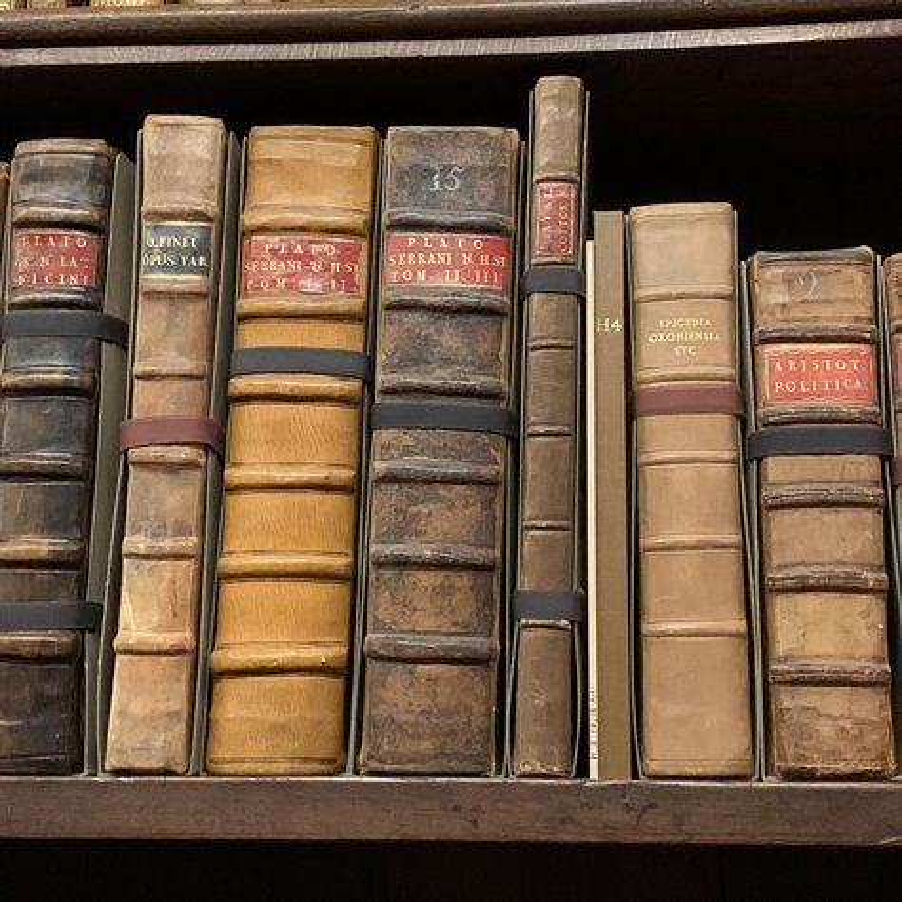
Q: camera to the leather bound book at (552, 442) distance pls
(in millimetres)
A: around 1039 millimetres
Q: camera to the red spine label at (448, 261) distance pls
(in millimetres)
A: around 1061 millimetres
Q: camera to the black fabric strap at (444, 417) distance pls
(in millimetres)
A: around 1044 millimetres
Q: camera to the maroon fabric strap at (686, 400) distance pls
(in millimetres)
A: around 1048 millimetres
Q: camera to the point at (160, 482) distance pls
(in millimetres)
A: around 1047 millimetres
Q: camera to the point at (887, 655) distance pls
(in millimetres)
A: around 1023 millimetres
